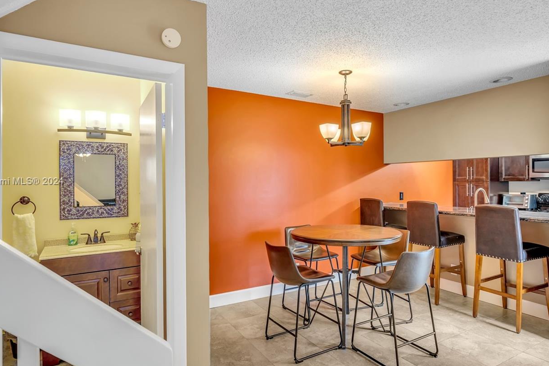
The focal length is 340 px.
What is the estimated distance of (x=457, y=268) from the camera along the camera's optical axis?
3891mm

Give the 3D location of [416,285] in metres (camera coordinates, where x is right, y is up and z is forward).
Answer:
(1.02, -0.74, 2.46)

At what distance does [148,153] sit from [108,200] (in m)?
1.23

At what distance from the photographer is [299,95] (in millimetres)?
4101

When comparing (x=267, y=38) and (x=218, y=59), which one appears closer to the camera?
(x=267, y=38)

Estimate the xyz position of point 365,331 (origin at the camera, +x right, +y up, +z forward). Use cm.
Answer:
(82, -134, 309)

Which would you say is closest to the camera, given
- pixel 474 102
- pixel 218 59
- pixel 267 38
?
pixel 267 38

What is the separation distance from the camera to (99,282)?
2.72 meters

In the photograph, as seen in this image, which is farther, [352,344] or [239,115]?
[239,115]

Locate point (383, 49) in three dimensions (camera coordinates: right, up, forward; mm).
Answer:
(859, 1048, 2687)

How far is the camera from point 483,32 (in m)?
2.35

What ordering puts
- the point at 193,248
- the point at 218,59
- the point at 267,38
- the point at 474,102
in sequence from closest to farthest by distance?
1. the point at 193,248
2. the point at 267,38
3. the point at 218,59
4. the point at 474,102

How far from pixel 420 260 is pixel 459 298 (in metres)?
2.02

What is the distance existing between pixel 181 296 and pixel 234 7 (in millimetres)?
1704

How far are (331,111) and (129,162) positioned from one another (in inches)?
104

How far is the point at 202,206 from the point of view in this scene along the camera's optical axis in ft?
6.49

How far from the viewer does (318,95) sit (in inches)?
160

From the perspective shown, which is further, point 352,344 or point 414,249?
point 414,249

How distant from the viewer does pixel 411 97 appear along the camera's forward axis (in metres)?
4.12

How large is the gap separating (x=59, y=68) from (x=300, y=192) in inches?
111

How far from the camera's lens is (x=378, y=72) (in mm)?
3199

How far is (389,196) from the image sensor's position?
5156 mm

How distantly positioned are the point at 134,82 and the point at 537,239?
430 cm
